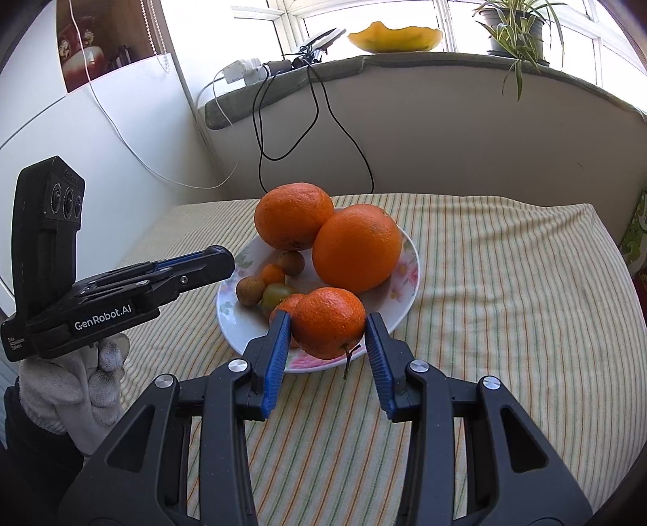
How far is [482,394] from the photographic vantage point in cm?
5.9

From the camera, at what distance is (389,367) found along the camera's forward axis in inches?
3.07

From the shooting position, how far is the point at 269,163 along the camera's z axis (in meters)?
0.546

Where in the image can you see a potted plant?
(514, 24)

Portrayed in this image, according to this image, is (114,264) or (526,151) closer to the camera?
(526,151)

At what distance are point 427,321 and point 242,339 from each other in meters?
0.141

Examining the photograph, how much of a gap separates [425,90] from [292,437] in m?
0.493

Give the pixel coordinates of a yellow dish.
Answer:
[394,36]

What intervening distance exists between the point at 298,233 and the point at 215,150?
525 mm

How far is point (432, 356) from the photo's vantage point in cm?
15.4

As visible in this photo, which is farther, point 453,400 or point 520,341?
point 520,341

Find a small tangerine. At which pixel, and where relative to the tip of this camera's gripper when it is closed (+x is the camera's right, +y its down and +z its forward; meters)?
(328, 321), offset (0.000, -0.008, -0.022)

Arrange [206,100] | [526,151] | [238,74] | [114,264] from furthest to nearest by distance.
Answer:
[206,100] → [238,74] → [114,264] → [526,151]

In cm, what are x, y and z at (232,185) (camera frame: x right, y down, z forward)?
(-25.4, -19.3, 62.9)

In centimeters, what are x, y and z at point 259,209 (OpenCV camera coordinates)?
(-5.7, -4.0, 20.6)

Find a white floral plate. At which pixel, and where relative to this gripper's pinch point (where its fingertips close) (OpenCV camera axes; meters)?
(409, 259), offset (0.065, -0.034, 0.059)

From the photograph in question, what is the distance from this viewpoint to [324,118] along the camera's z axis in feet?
1.419

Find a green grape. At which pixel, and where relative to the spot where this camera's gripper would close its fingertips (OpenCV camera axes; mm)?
[277, 293], offset (-39, -7, 63)

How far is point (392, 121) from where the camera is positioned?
15.64 inches

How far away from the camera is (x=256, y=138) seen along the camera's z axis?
1.666 feet

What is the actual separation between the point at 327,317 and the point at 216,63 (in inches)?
30.82

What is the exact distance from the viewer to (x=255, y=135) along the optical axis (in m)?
0.502
